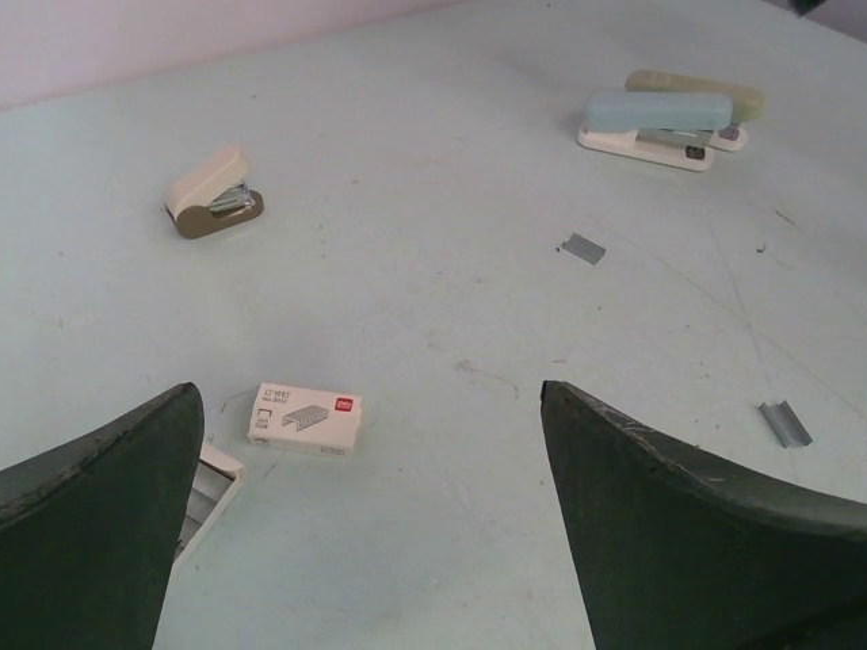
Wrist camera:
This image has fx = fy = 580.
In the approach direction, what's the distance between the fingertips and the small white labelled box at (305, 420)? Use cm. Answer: 7.0 cm
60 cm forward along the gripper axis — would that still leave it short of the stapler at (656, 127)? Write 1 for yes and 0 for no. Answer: 0
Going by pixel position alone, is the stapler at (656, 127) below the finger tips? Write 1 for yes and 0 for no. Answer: 0
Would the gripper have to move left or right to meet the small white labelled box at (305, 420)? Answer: left
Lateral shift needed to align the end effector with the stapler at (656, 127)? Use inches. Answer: right by 8.6 in
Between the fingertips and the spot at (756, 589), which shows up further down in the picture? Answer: the spot at (756, 589)
